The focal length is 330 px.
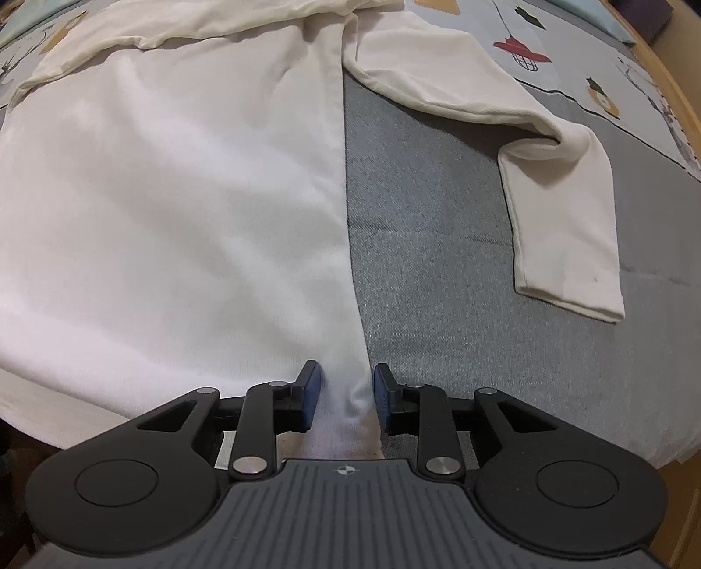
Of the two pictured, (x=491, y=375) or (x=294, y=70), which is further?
(x=294, y=70)

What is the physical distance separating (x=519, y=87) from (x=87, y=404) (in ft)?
1.339

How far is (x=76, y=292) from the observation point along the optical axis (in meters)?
0.152

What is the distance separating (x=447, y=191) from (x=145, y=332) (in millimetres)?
197

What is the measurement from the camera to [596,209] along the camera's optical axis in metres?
0.205

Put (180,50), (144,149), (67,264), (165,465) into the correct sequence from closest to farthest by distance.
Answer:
(165,465) < (67,264) < (144,149) < (180,50)

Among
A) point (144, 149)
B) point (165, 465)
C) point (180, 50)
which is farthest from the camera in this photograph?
point (180, 50)

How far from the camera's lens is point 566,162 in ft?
0.695

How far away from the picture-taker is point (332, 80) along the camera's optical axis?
21.0 cm

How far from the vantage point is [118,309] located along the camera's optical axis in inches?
6.06

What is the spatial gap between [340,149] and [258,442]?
178mm

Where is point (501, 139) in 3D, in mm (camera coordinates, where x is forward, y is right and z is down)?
(211, 118, -118)

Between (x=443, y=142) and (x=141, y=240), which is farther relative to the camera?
(x=443, y=142)

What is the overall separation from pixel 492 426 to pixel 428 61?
289 mm

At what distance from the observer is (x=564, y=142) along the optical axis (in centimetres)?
19.1

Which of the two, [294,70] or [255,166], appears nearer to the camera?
[255,166]

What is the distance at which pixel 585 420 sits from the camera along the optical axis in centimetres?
16.2

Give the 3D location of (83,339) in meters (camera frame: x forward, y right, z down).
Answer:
(0.146, -0.157, 0.027)

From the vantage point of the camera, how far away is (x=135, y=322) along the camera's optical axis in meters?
0.154

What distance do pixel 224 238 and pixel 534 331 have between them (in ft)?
0.619

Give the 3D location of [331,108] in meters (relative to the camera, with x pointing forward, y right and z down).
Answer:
(0.202, -0.011, -0.128)

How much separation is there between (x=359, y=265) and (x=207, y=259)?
0.083 metres

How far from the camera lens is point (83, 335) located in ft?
0.481
